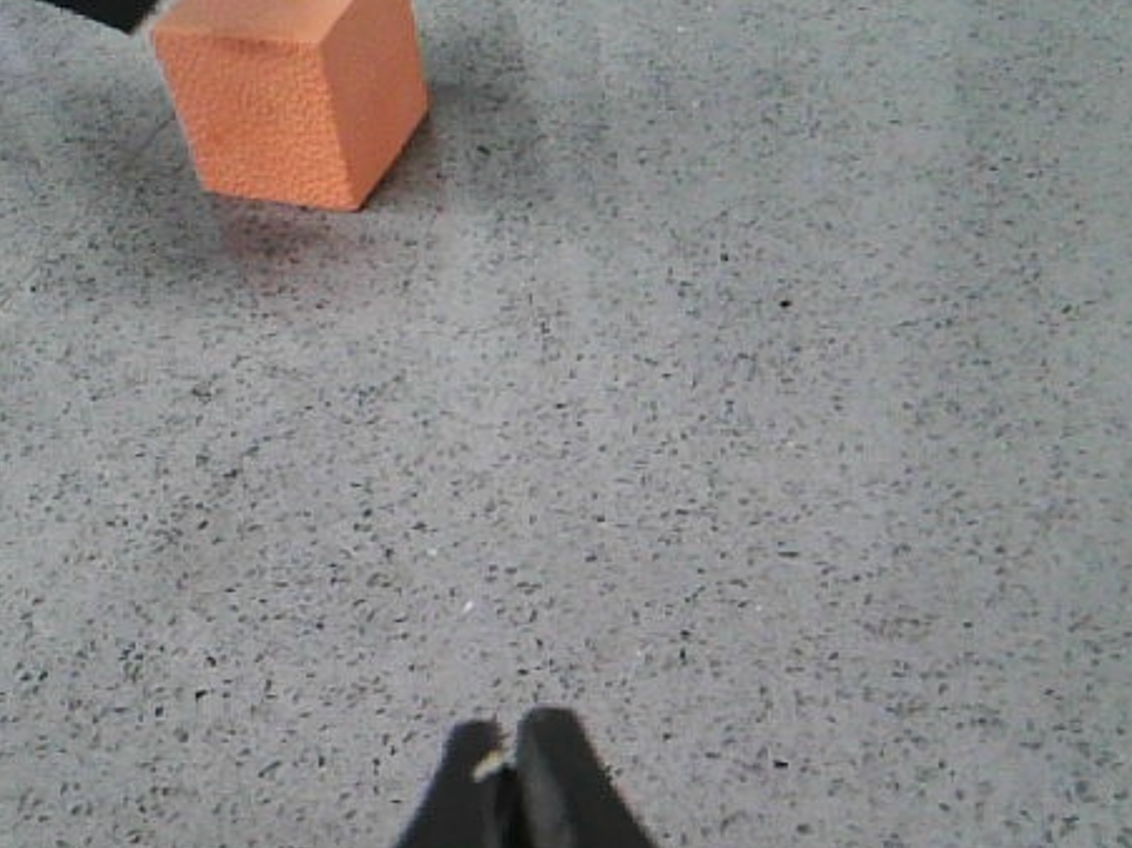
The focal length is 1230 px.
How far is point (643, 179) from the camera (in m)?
0.40
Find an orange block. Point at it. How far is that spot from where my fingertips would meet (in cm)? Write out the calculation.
Where the fingertips would meet: at (540, 811), depth ≈ 11.7 cm
Orange block: at (292, 56), depth ≈ 36.7 cm
Forward = object depth - fingertip depth = 36.7 - 11.7 = 25.0 cm
Right of the fingertips ≈ -6.7 cm
Down from the fingertips ≈ -15.5 cm
Straight-line distance = √(forward² + right² + down²) = √(25.0² + (-6.7)² + (-15.5)²) = 30.2 cm
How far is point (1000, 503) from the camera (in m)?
0.30
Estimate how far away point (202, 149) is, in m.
0.41
